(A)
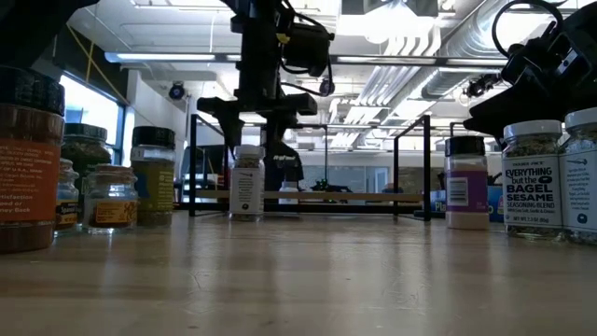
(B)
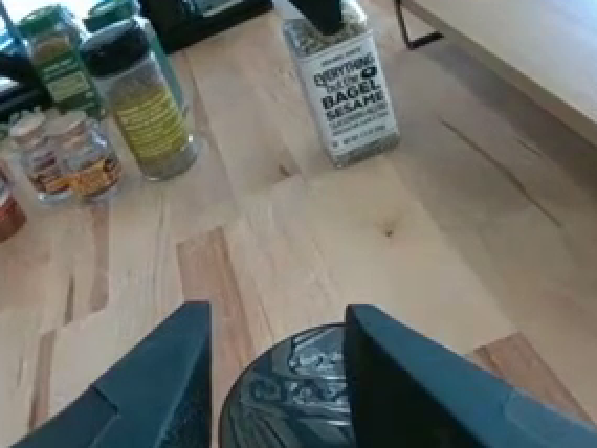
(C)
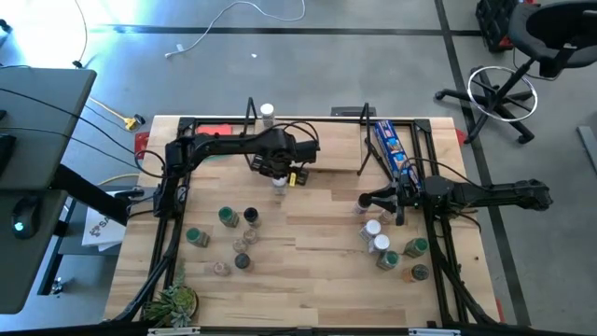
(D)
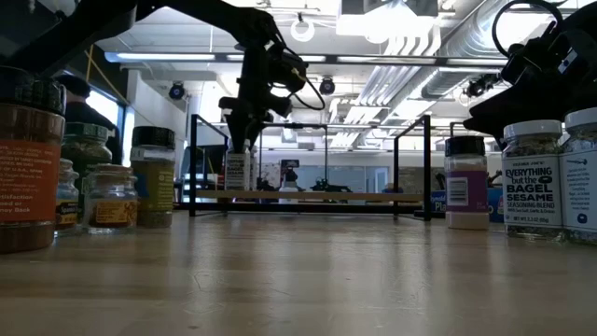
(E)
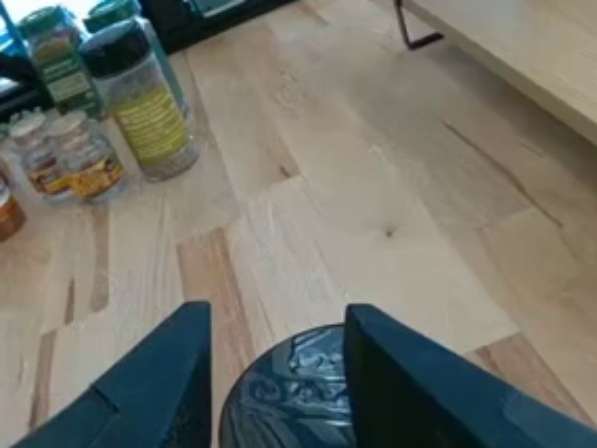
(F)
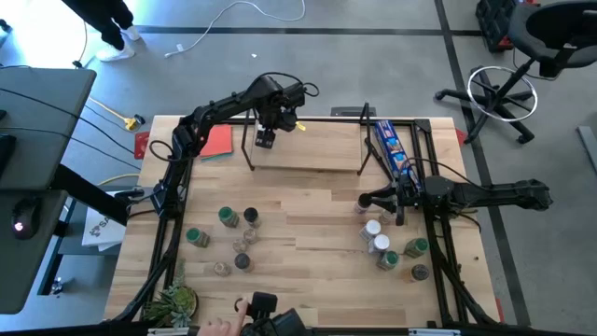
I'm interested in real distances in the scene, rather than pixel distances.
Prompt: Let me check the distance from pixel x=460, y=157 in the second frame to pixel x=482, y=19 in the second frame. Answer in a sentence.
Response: Pixel x=460, y=157 in the second frame and pixel x=482, y=19 in the second frame sit about 8.8 cm from each other.

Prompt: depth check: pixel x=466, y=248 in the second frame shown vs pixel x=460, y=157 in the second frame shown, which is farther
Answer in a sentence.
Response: When pixel x=466, y=248 in the second frame shown and pixel x=460, y=157 in the second frame shown are compared by camera distance, the farther is pixel x=460, y=157 in the second frame shown.

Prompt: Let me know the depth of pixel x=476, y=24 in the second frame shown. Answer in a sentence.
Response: Pixel x=476, y=24 in the second frame shown is at a depth of 40.2 cm.

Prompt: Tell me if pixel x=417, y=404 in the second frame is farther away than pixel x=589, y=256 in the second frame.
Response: no

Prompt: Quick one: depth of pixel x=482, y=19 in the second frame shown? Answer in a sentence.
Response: The camera is separated from pixel x=482, y=19 in the second frame shown by 40.4 cm.

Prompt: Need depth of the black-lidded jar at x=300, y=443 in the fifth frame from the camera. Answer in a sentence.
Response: By my estimate, the black-lidded jar at x=300, y=443 in the fifth frame is 12.1 cm from the camera.

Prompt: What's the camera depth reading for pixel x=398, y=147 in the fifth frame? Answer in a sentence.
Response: The z-distance from the camera to pixel x=398, y=147 in the fifth frame is 40.9 cm.

